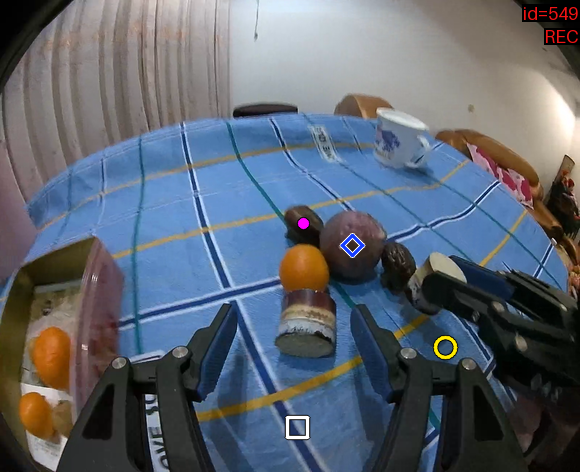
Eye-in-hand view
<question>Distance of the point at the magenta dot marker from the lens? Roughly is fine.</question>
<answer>The photo places the point at the magenta dot marker at a depth of 0.18 m.</answer>
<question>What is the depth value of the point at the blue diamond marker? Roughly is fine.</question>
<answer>The distance from the camera to the point at the blue diamond marker is 0.15 m.</answer>
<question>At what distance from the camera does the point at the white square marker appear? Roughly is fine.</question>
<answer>The point at the white square marker sits 0.09 m from the camera.</answer>
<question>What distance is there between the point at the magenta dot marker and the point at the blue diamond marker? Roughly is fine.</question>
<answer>In the real scene, the point at the magenta dot marker and the point at the blue diamond marker are separated by 0.05 m, point to point.</answer>
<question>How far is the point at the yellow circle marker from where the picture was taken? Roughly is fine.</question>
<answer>The range from the camera to the point at the yellow circle marker is 0.13 m.</answer>
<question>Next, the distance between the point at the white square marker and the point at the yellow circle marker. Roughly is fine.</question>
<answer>From the point at the white square marker to the point at the yellow circle marker it is 0.12 m.</answer>
